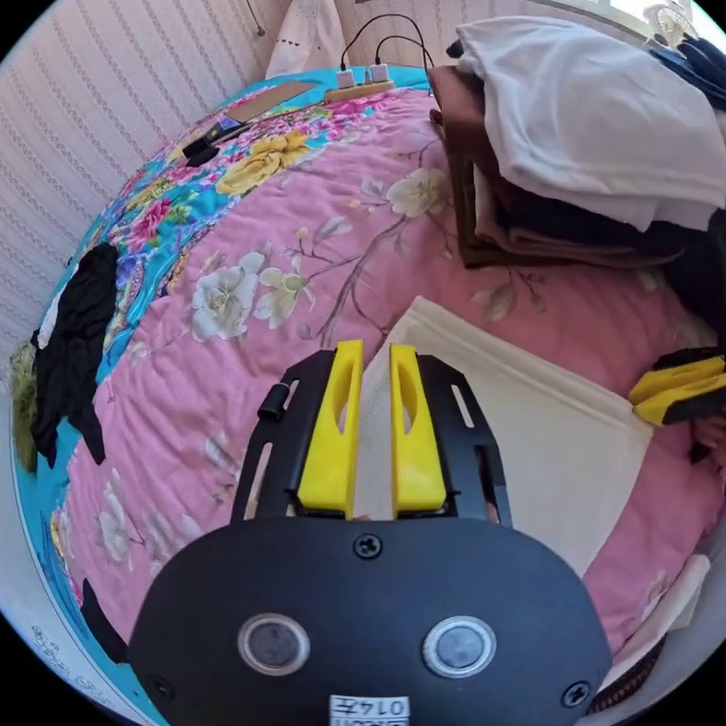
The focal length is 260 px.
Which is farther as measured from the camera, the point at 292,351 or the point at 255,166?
the point at 255,166

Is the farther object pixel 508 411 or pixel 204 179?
pixel 204 179

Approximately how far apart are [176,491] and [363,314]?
0.31m

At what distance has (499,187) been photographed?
0.19m

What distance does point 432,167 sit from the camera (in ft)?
0.96

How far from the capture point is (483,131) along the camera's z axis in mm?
138

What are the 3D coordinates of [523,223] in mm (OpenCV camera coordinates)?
(160, -138, 206)

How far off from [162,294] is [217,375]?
0.802 feet

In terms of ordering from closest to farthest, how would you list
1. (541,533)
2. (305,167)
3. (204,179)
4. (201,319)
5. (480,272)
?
(541,533), (480,272), (201,319), (305,167), (204,179)

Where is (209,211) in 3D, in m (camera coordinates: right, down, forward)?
(-0.308, -0.289, 0.408)

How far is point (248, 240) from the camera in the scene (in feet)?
1.06

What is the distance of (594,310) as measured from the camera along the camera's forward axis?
19.9 centimetres

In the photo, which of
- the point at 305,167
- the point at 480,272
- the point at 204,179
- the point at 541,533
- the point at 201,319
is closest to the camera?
the point at 541,533

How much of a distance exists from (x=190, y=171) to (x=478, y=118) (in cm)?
77.5

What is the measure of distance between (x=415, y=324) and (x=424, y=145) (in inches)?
12.43

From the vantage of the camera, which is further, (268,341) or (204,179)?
(204,179)

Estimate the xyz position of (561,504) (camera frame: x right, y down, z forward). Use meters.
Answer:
(0.163, 0.124, 0.162)

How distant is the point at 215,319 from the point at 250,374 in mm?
91

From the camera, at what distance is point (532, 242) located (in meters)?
0.22

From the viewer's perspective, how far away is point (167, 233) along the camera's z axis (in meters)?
0.44

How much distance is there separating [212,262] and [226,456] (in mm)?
266

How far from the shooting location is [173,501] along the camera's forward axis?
0.25m

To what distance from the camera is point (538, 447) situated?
0.603 feet
